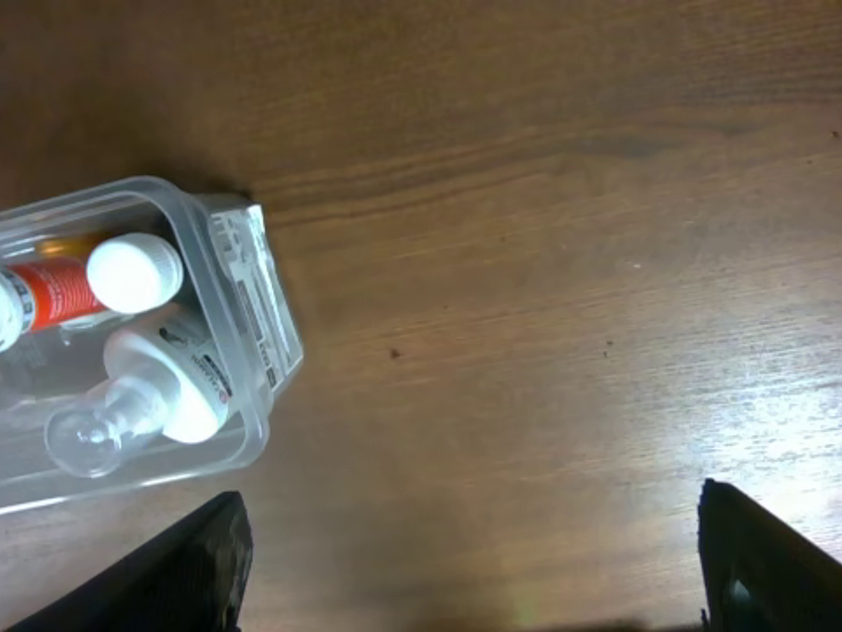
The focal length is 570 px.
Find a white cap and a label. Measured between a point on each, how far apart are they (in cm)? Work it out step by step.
White cap: at (134, 265), depth ≈ 21.9 cm
Label: at (57, 290), depth ≈ 22.0 cm
Gap across the image ≈ 3.2 cm
Depth gap = 22.0 − 21.9 = 0.1 cm
Total distance = √(gap across the image² + depth gap²) = √(3.2² + 0.1²) = 3.2 cm
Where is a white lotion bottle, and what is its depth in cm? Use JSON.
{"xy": [165, 395], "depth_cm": 24.1}
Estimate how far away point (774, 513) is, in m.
0.351
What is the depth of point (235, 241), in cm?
27.6
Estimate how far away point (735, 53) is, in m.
0.287
